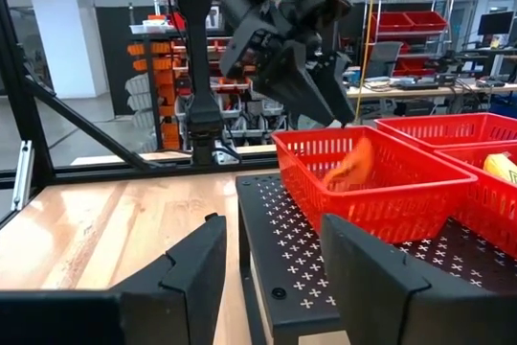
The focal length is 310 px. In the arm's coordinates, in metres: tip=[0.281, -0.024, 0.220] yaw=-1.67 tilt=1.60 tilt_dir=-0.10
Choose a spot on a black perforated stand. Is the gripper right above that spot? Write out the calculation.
Black perforated stand: at (278, 238)
Going straight down, the gripper lands: below the picture
Gap right in the picture: about 0.014 m
Gap up in the picture: about 0.125 m
Picture right, in the arm's axes = (cos(yaw), sin(yaw)) = (cos(-1.67), sin(-1.67)) = (-0.099, -0.995)
Picture up, in the arm's axes = (-sin(yaw), cos(yaw)) = (0.995, -0.099)
Move = gap right * picture right + gap up * picture up = 0.014 * (-0.099, -0.995) + 0.125 * (0.995, -0.099) = (0.123, -0.026) m
Target = tip + move = (0.281, -0.024) + (0.123, -0.026) = (0.404, -0.050) m
Length of the move = sqrt(0.123^2 + (-0.026)^2) = 0.126 m
Lined up (within 0.02 m)? 0.126 >= 0.02, so no
